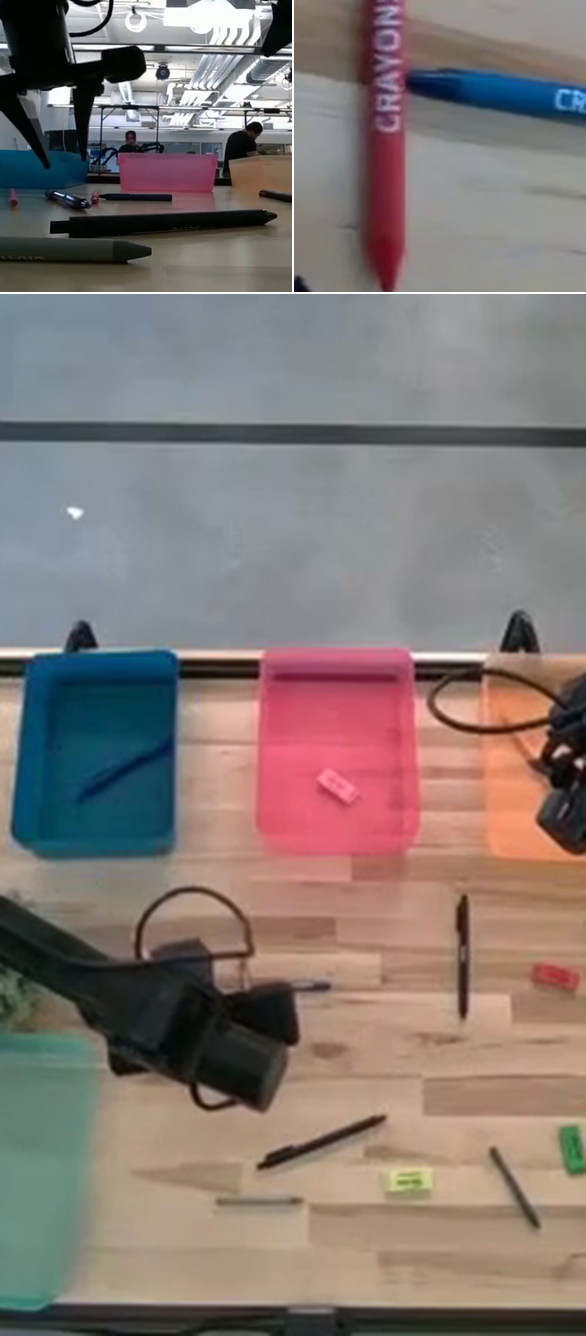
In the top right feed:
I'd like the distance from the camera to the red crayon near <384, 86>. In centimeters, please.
Maybe 15.1cm.
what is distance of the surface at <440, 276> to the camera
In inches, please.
6.4in, roughly.
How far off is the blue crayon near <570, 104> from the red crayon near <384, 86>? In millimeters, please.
Approximately 47mm.
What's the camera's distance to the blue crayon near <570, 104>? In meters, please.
About 0.170m.
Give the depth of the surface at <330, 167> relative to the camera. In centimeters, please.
The surface at <330, 167> sits about 14.9cm away.
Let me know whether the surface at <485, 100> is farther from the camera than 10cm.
yep
